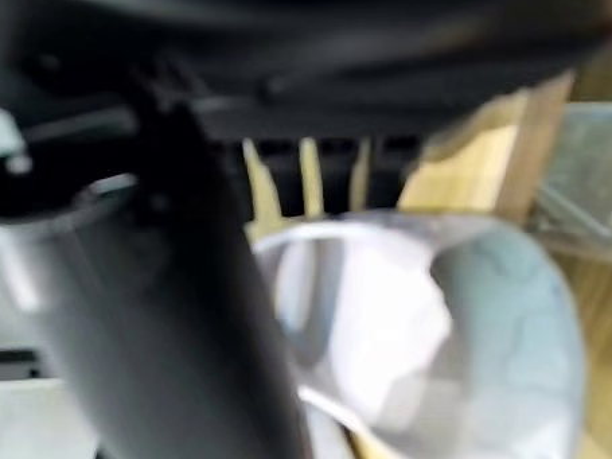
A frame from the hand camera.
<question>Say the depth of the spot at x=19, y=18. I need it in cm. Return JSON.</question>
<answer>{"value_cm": 4.7}</answer>
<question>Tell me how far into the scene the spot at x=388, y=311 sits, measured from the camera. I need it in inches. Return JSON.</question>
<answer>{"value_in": 5.4}</answer>
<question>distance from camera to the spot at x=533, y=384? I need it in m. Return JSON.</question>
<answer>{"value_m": 0.127}</answer>
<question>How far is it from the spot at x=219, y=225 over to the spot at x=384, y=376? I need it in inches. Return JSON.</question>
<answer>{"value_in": 3.9}</answer>
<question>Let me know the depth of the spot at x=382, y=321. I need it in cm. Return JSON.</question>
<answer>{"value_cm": 13.8}</answer>
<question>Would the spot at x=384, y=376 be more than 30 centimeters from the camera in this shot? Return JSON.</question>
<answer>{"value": false}</answer>
